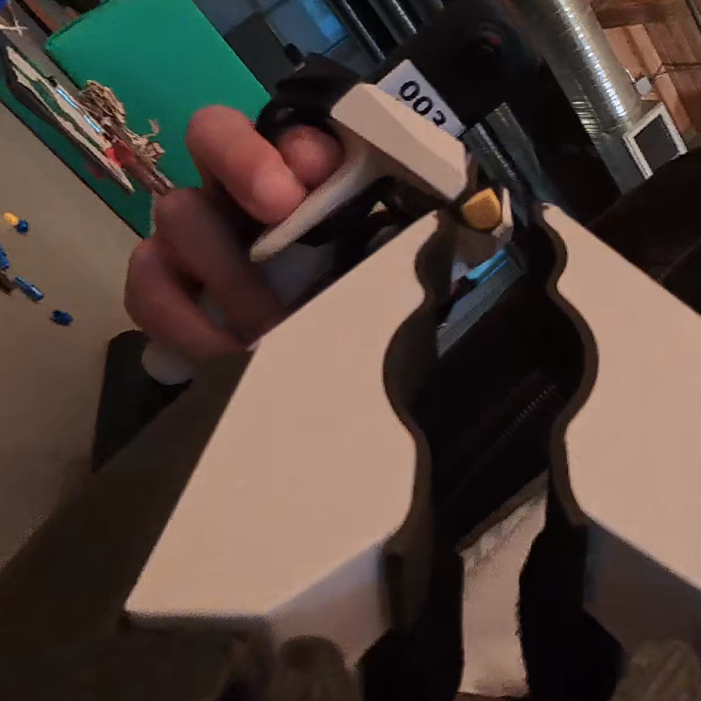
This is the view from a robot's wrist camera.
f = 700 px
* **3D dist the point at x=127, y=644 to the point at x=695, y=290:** 0.312 meters
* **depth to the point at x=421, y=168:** 0.159 meters
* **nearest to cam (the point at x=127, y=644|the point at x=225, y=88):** the point at x=127, y=644
